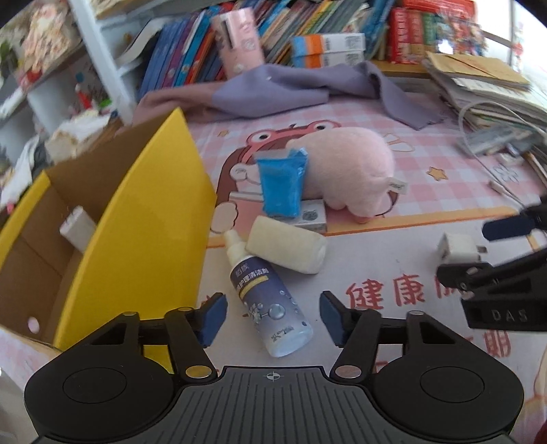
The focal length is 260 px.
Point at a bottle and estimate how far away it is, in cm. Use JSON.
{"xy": [283, 329], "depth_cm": 14.9}
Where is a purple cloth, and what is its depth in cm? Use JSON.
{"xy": [266, 90], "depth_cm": 37.3}
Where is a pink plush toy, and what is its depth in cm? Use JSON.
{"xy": [350, 162], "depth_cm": 19.0}
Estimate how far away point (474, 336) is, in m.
0.139
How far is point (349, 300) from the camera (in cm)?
18.5
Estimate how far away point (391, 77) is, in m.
0.409
